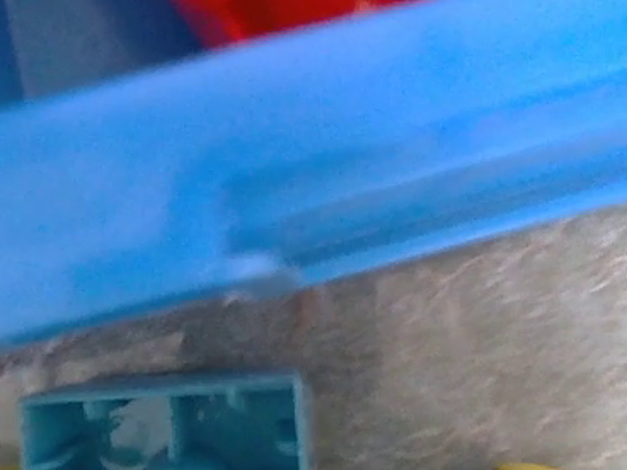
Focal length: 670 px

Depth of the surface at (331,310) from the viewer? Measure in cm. 9.9 centimeters
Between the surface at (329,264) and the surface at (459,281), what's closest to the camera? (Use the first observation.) the surface at (329,264)
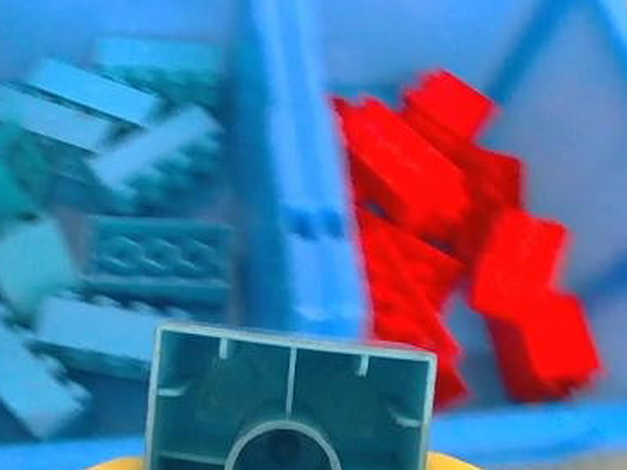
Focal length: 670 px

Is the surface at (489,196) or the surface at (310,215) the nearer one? the surface at (310,215)
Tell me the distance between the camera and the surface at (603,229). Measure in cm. 30.2 centimeters
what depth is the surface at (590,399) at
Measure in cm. 30.3 centimeters
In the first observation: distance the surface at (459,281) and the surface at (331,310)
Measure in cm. 1.9 centimeters
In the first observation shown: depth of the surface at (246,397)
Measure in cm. 8.2 centimeters
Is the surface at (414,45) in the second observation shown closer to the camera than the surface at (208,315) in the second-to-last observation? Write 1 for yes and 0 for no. 0
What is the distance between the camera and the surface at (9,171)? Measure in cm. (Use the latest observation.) 28.9 centimeters
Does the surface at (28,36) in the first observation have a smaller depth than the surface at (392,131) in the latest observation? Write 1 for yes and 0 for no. 1
